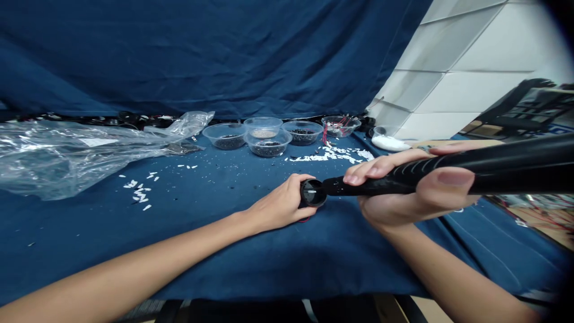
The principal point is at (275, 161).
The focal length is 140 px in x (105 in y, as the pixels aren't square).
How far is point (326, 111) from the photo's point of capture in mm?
569

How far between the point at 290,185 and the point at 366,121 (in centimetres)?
57.4

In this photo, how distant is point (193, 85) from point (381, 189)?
2.083 feet

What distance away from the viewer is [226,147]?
0.45 m

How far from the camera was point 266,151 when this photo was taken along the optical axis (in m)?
0.43

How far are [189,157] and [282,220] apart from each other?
0.36 meters

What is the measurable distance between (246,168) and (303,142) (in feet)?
0.71

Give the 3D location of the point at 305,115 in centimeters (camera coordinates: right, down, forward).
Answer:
(12.0, -24.8, 57.3)

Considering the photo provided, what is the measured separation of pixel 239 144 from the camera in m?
0.47

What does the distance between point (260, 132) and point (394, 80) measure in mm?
515

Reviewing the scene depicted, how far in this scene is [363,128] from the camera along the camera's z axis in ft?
1.86

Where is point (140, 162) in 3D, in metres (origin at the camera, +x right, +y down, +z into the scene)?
(-0.377, 0.005, 0.395)

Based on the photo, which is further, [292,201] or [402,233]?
[292,201]

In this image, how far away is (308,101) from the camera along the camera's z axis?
20.96 inches

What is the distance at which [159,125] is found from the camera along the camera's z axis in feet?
1.65

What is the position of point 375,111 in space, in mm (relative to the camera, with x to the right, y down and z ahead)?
(412, -275, 583)

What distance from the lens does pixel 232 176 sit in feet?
1.14

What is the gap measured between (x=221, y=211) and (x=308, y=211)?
0.16m

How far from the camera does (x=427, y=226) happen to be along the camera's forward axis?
0.813ft
